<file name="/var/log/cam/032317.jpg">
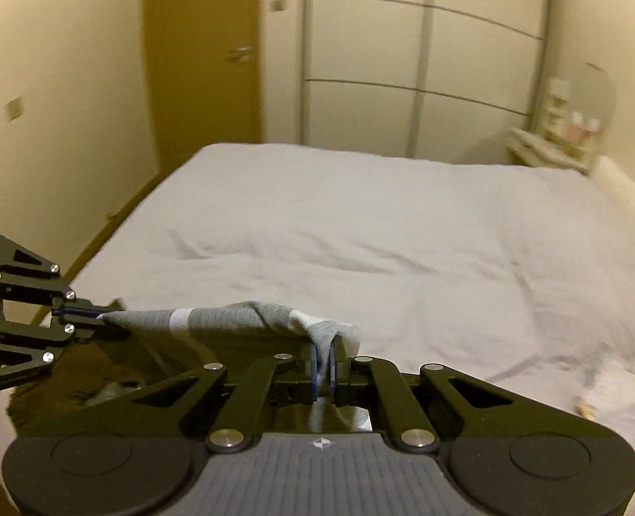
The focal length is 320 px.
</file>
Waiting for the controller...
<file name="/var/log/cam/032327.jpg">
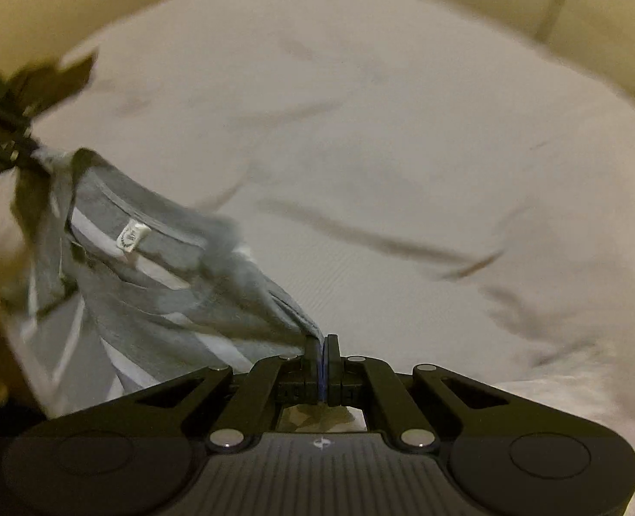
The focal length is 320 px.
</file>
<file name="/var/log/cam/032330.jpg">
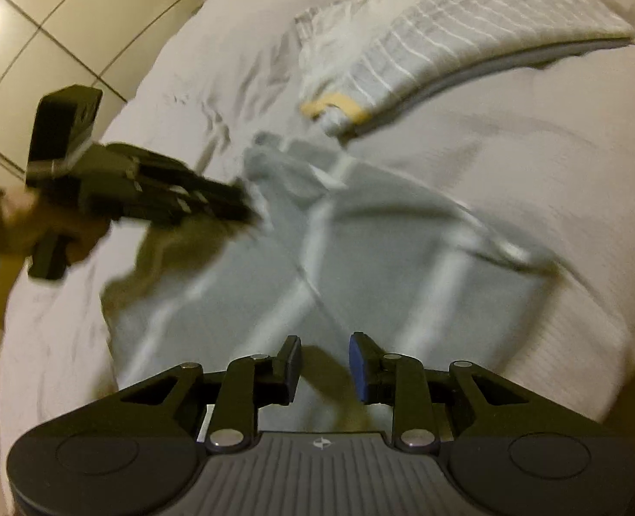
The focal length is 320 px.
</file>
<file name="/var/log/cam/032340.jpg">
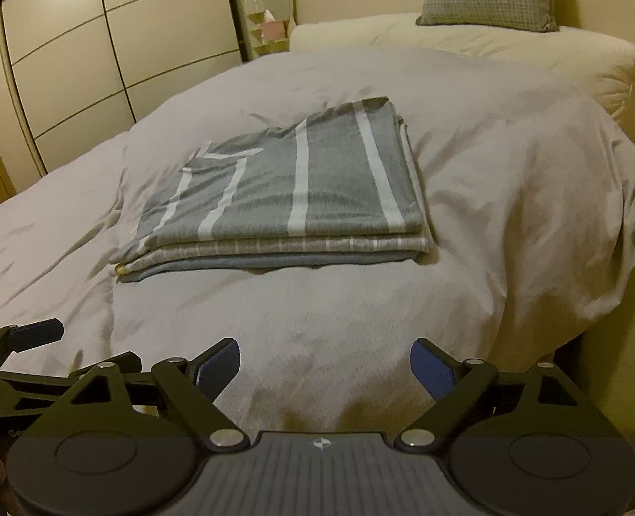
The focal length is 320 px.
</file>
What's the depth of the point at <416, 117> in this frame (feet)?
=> about 1.2 feet
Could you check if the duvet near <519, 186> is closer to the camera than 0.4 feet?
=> no
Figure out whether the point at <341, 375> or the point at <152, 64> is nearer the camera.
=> the point at <341, 375>
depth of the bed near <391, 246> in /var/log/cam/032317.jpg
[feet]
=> about 2.7 feet
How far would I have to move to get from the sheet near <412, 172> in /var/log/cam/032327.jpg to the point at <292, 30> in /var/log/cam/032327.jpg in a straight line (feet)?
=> about 1.5 feet
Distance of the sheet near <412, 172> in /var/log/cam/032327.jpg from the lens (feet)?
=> about 1.3 feet
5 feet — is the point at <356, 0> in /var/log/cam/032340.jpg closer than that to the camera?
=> yes
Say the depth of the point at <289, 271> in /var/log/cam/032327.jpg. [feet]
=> about 1.1 feet
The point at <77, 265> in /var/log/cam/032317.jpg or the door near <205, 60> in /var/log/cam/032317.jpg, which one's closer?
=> the point at <77, 265> in /var/log/cam/032317.jpg
